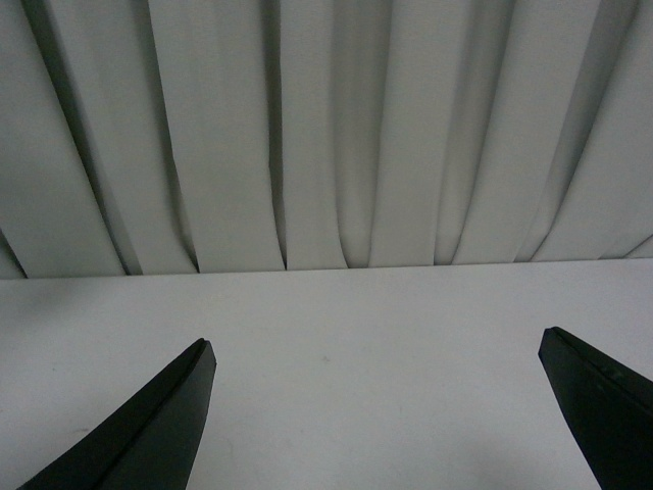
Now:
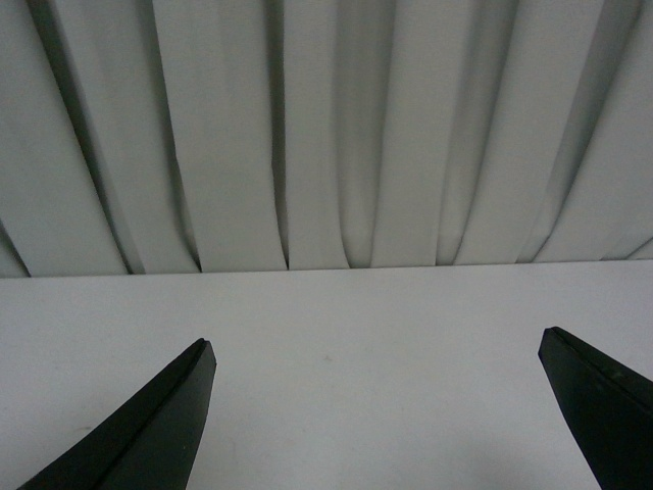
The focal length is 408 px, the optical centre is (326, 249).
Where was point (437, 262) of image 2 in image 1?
[435, 262]
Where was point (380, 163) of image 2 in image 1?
[377, 163]
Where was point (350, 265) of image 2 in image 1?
[348, 265]
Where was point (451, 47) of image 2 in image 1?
[448, 46]
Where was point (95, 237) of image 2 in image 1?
[92, 238]
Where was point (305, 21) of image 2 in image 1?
[301, 21]
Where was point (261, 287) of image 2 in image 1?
[259, 287]
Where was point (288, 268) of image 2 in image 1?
[286, 269]
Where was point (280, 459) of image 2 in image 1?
[278, 461]
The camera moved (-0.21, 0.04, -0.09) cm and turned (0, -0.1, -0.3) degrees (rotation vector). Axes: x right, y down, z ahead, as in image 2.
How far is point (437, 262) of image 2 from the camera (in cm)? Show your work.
Match in image 1: (435, 262)
Lens distortion: small
With the camera's turn undone = (435, 262) rotated by (0, 0.1, 0.3) degrees = (436, 263)
Parallax in x = 436 - 437 = -1 px, too small to triangulate
Depth by eye ≈ 61.0 cm
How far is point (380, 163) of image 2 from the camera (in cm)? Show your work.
Match in image 1: (377, 163)
Lens distortion: small
With the camera's turn undone = (377, 163) rotated by (0, 0.1, 0.3) degrees = (378, 163)
Parallax in x = 378 - 380 = -2 px, too small to triangulate
Depth by eye ≈ 50.4 cm
